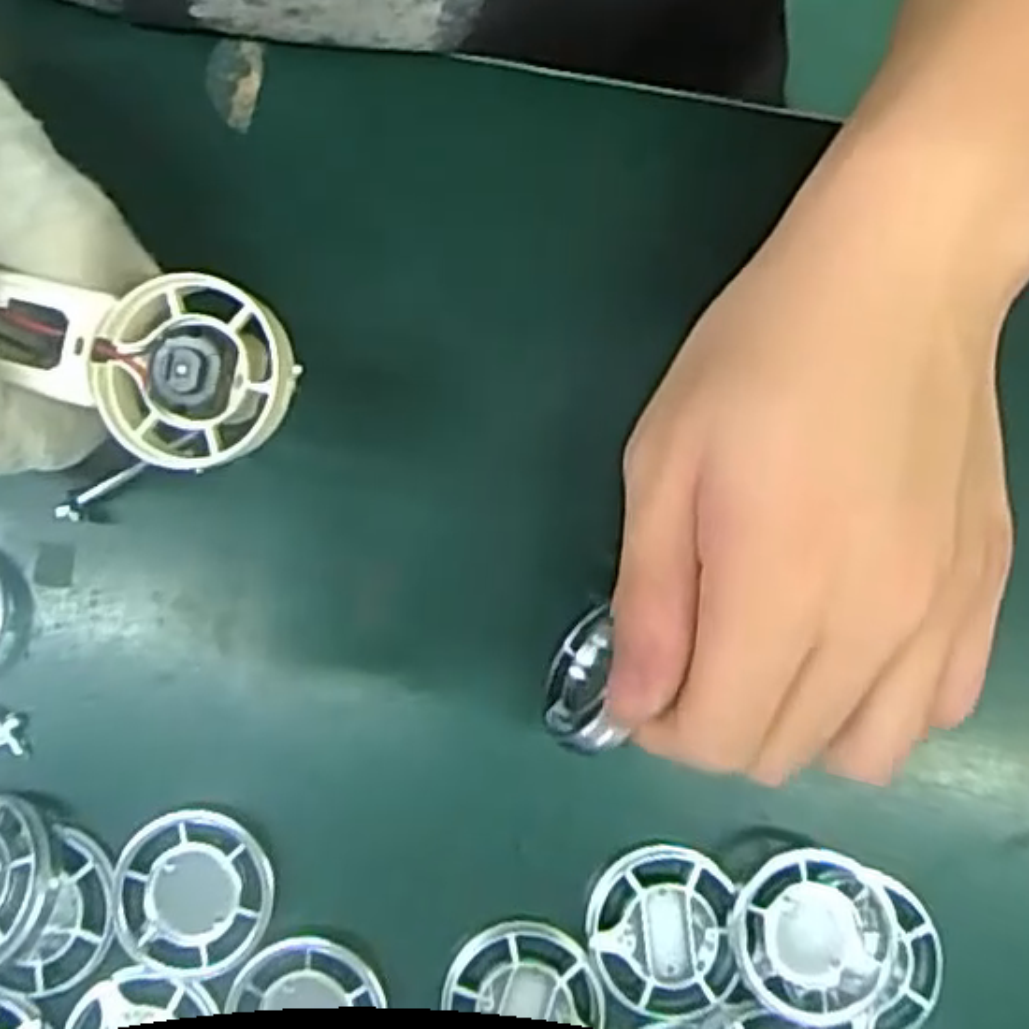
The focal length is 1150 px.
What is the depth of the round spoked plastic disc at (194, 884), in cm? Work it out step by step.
Opposite edges: (201, 808), (201, 982)
Actual size ≈ 4.3 cm
Size in the image = 982 − 808 = 174 px
Depth = focal length × actual size / size in the image = 1150 × 4.3 / 174 = 28.4 cm
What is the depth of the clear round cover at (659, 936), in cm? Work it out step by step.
Opposite edges: (659, 842), (660, 1022)
Actual size ≈ 4.4 cm
Size in the image = √((660 − 659)² + (1022 − 842)²) = 180 px
Depth = focal length × actual size / size in the image = 1150 × 4.4 / 180 = 28.1 cm
